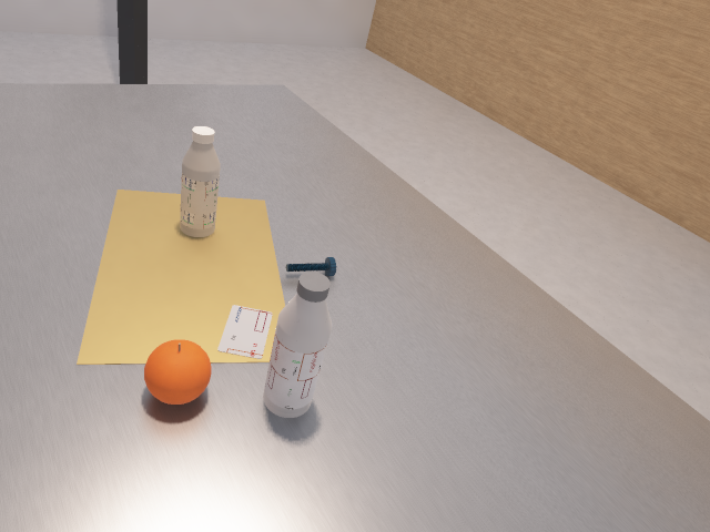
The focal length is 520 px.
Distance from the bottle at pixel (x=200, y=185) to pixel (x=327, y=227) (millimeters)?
242
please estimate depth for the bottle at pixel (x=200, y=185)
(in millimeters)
735
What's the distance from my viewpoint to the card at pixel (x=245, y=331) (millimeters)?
650
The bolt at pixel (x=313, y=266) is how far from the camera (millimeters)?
766
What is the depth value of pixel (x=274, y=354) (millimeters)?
527
